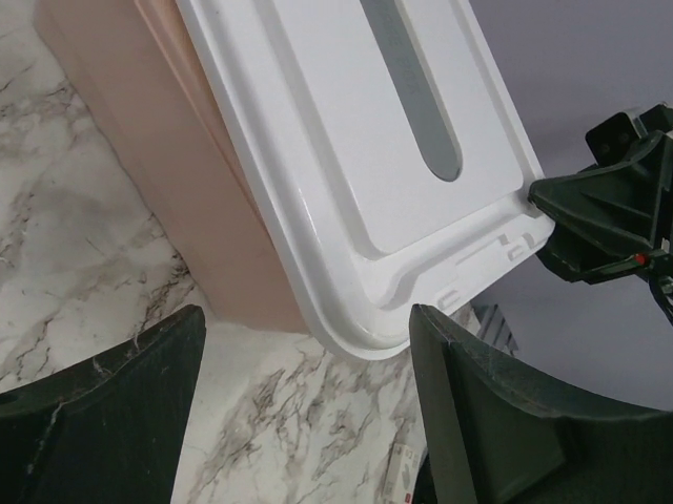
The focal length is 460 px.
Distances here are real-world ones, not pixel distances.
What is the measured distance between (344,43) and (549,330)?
565mm

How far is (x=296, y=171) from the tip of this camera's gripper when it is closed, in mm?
63

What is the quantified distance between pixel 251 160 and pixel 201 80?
4.6 centimetres

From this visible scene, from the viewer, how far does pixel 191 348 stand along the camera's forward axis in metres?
0.132

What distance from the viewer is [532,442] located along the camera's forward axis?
6.4 centimetres

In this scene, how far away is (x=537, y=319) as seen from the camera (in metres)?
0.646

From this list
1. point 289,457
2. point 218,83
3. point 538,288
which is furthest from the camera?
point 538,288

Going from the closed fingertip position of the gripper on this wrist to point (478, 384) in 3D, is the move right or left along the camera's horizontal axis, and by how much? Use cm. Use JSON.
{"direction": "right", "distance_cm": 3.6}

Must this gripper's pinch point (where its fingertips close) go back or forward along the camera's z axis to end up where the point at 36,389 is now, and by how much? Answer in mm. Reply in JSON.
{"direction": "back", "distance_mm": 69}

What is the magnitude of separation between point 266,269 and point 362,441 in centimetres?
26.9

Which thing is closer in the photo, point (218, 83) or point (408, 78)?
point (218, 83)

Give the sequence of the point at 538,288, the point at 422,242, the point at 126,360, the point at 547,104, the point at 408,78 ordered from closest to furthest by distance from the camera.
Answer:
the point at 126,360, the point at 422,242, the point at 408,78, the point at 547,104, the point at 538,288

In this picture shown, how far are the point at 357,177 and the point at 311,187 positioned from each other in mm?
23

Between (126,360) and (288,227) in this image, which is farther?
(288,227)

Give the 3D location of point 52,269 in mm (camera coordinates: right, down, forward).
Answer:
(-170, 10, 268)

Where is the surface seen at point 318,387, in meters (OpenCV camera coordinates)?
(-0.017, 0.122, 0.407)

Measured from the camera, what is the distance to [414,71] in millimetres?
251

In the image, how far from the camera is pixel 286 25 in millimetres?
193

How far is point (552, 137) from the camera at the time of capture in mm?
488

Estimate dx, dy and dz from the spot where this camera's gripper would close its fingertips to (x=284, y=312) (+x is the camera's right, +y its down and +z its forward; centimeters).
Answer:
(-2.1, 1.4, 10.8)

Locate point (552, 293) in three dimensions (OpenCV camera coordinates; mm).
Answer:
(289, 56, 609)

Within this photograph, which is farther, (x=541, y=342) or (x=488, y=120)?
(x=541, y=342)

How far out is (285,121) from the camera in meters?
0.186

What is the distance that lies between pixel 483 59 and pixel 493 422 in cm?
27.7

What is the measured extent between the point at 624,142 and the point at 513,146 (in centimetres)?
13.1

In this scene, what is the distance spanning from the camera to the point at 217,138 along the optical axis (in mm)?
204

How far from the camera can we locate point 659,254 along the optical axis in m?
0.286
